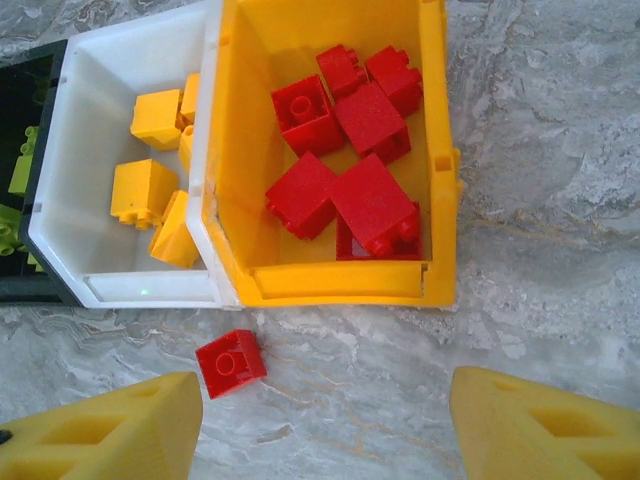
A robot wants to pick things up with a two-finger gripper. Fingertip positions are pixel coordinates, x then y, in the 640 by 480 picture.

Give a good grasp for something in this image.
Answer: [[204, 341], [279, 375]]

